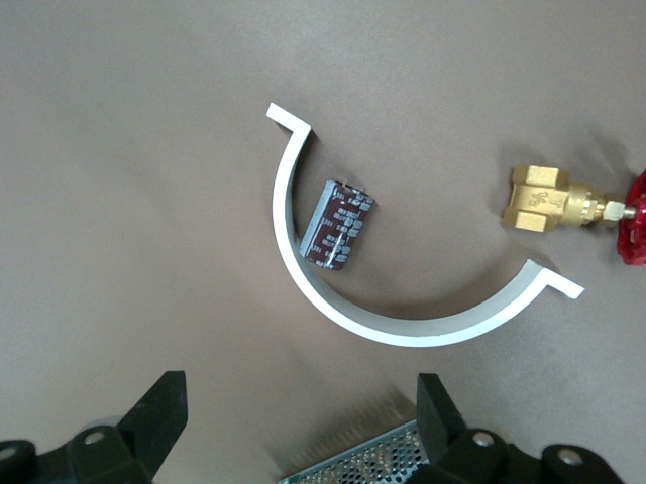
**Teleop here, how wide is the electrolytic capacitor at (344,206) so I can set the jaws?**
around 0.028 metres

**The electrolytic capacitor at (344,206) — real length?**
around 0.047 metres

**What distance is the white curved plastic bracket at (456,328) from the camera at?**
around 0.226 metres

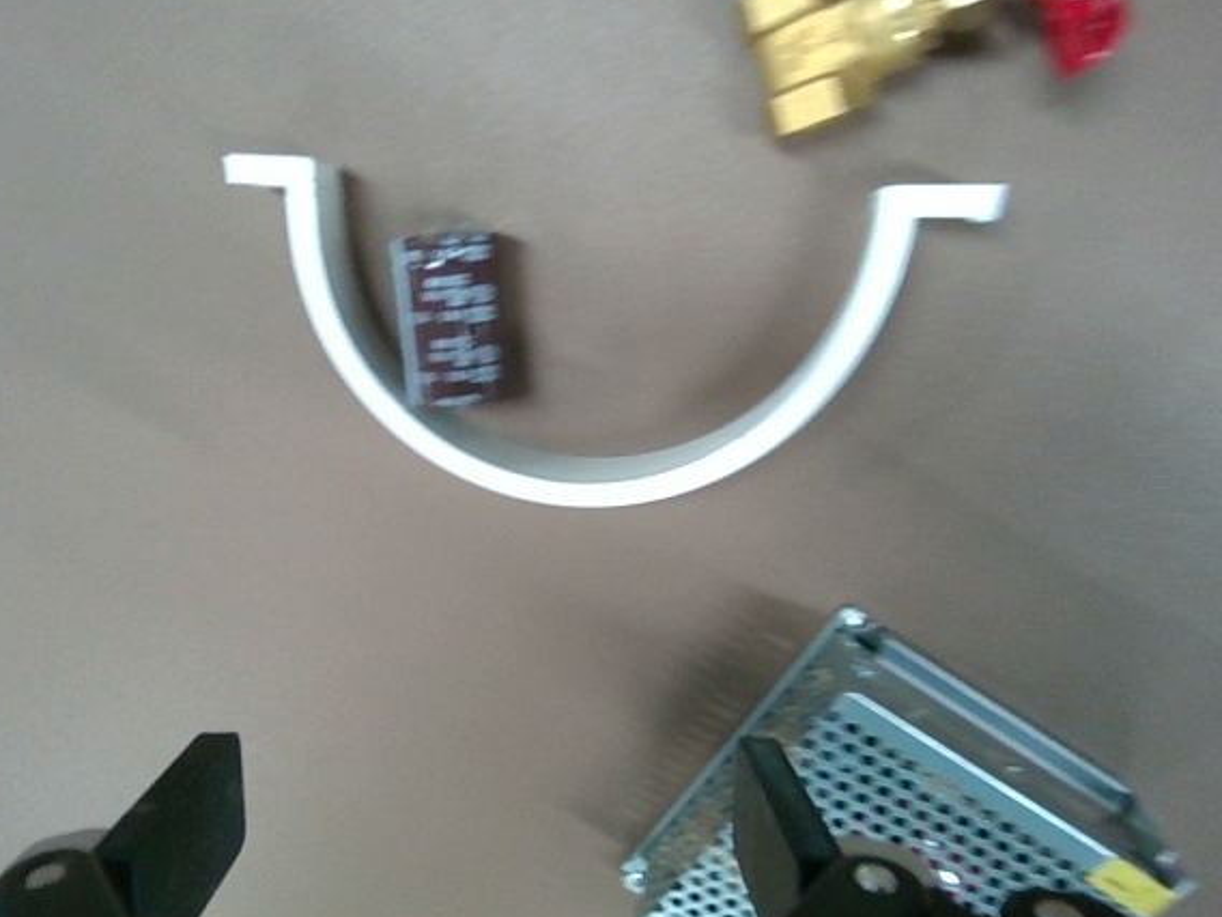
**Teleop here, how wide is the smaller capacitor at (444,272) so I can set the jaws?**
around 0.028 metres

**The smaller capacitor at (444,272) — real length?**
around 0.045 metres

**What distance is the smaller capacitor at (444,272) from the camera at?**
around 0.219 metres

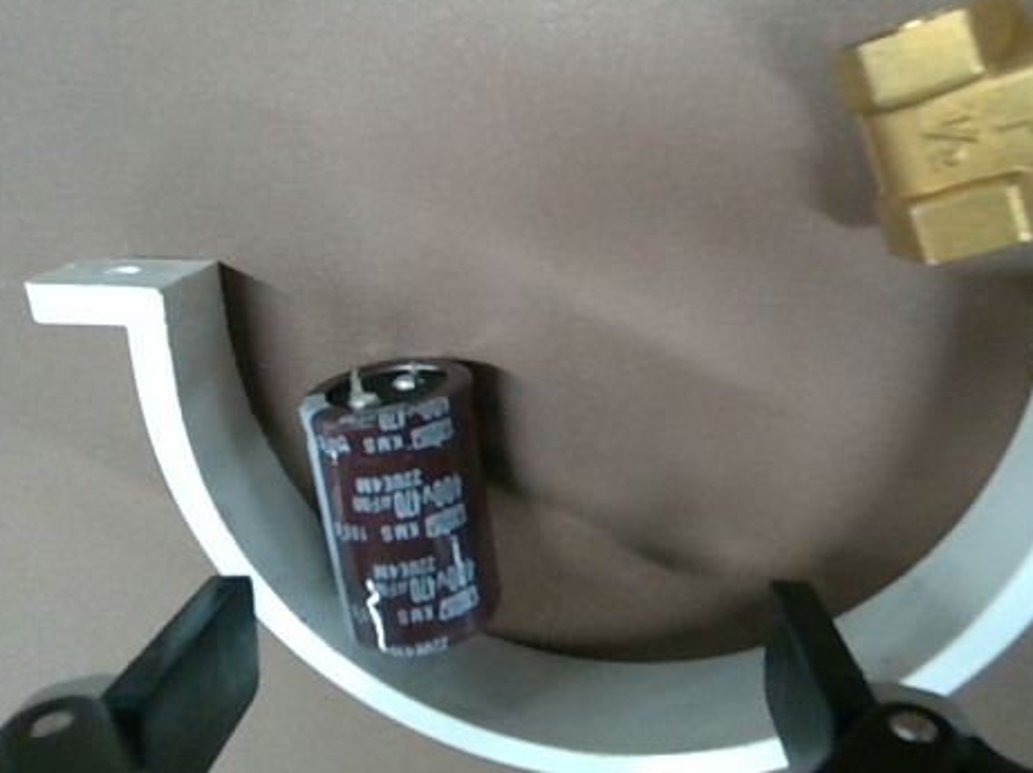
**Teleop here, how wide is the small dark brown capacitor at (391,429) so I can set the jaws?**
around 0.028 metres

**The small dark brown capacitor at (391,429) — real length?**
around 0.052 metres

**What distance is the white curved bracket at (516,704) from the camera at?**
around 0.166 metres

